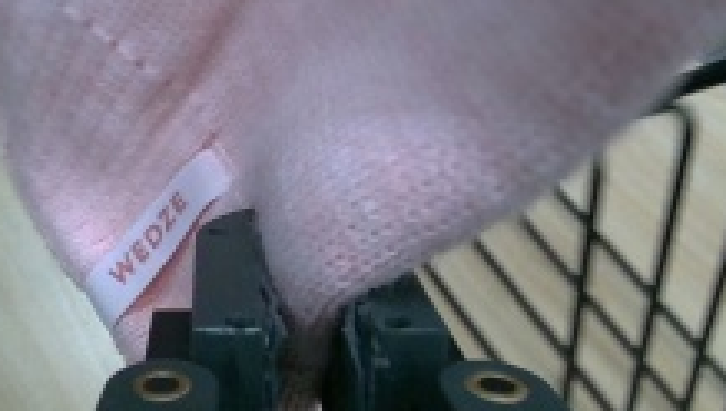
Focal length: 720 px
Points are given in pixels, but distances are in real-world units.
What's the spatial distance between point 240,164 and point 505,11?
2.1 inches
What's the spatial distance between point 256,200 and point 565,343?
10.9 inches
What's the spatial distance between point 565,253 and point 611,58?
12.7 inches
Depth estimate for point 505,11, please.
3.3 inches
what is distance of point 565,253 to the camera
15.3 inches
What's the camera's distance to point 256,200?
4.3 inches
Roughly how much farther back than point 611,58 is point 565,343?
10.9 inches
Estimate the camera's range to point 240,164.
4.8 inches
